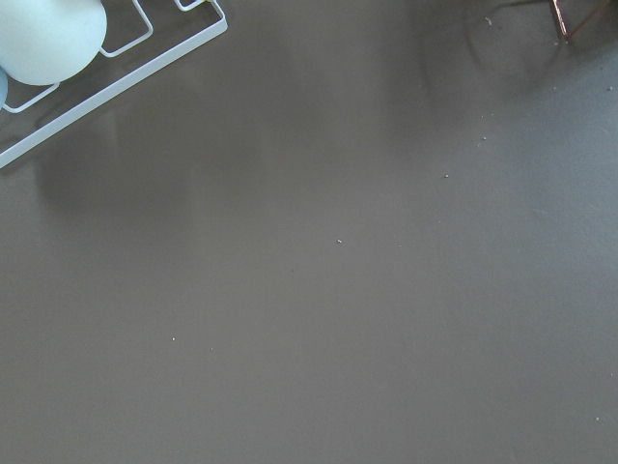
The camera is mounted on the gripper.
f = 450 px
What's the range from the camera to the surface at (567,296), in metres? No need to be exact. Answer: Close to 0.35 m.
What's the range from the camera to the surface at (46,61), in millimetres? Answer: 268 mm.
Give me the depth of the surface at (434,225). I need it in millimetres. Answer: I'd say 359 mm.
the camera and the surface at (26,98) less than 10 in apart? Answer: no
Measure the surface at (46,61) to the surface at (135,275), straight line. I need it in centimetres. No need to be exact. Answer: That's roughly 16 cm.
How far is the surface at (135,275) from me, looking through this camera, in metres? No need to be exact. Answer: The camera is 0.35 m from the surface at (135,275).
